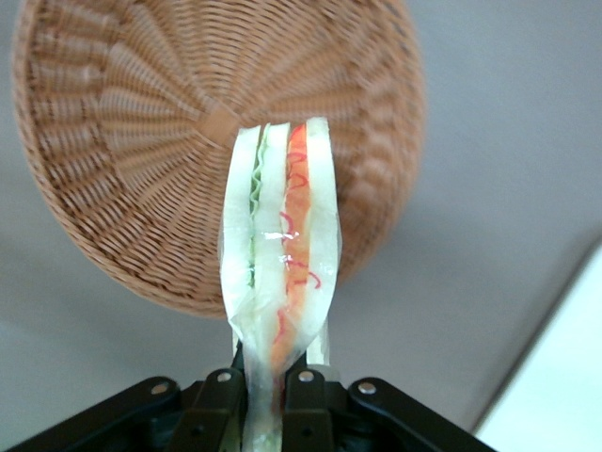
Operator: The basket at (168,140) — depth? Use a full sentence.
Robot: The distance between the camera and the basket at (168,140) comes out to 300 millimetres.
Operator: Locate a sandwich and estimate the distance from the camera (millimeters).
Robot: (279,273), 143 millimetres
